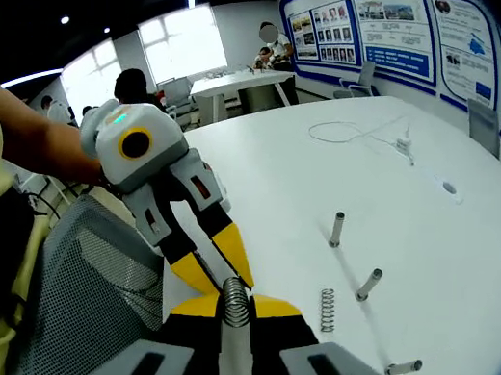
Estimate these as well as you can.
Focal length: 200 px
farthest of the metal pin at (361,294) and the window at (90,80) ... window
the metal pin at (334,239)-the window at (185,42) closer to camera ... metal pin
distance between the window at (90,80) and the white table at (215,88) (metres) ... 3.760
